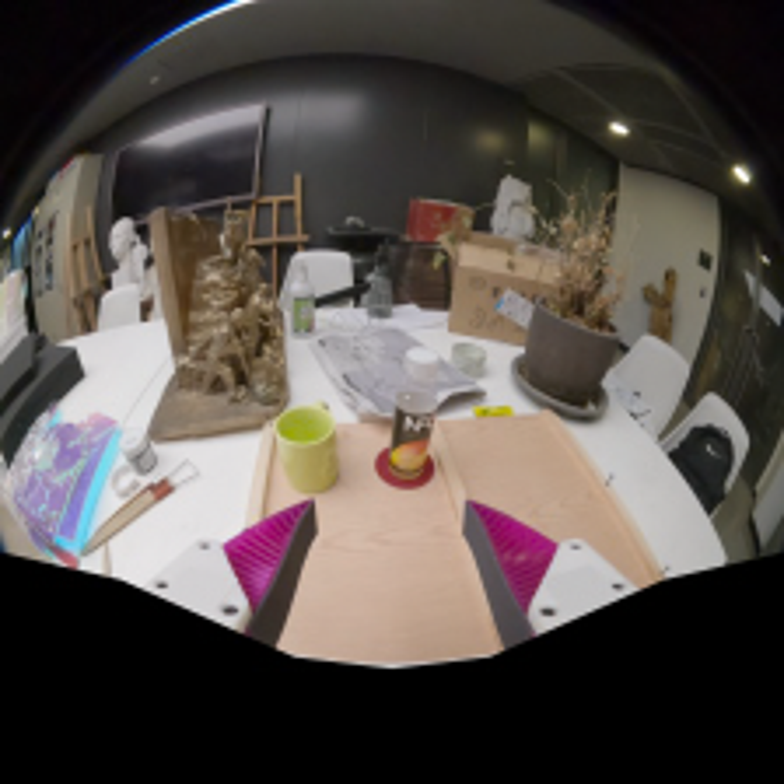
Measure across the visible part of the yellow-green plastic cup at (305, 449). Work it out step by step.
Actual size: about 6.5 cm
Opposite edges: (282, 452), (335, 447)
Apparent size = sqrt((335 - 282)^2 + (452 - 447)^2) = 53 px
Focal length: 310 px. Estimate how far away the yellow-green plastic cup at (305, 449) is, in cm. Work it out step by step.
Depth = focal length * actual size / apparent size = 310 * 6.5 / 53 = 38.0 cm
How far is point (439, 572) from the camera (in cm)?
31.1
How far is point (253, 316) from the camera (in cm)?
57.0
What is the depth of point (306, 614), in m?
0.250
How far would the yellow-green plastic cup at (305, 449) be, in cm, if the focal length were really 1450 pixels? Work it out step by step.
Depth = focal length * actual size / apparent size = 1450 * 6.5 / 53 = 177.8 cm
